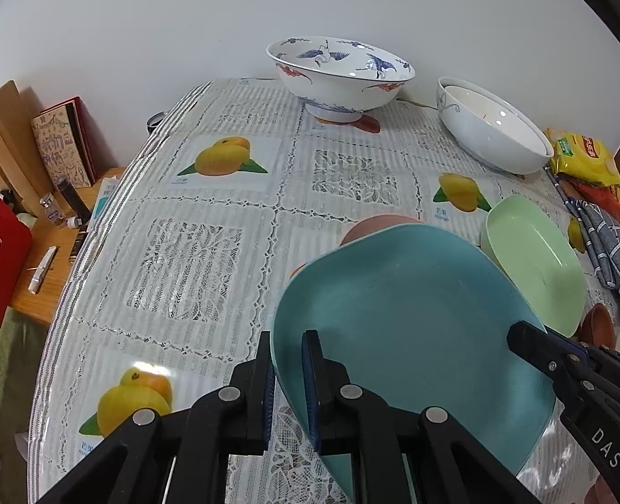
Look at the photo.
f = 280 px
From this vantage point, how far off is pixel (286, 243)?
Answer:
approx. 0.206 m
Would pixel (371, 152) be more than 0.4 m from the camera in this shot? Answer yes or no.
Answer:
no
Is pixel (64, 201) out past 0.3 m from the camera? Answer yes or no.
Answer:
yes
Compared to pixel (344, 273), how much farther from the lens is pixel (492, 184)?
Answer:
approx. 0.127 m
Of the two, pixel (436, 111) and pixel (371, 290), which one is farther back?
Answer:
pixel (436, 111)
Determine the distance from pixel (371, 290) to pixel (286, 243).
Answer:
approx. 0.081 m
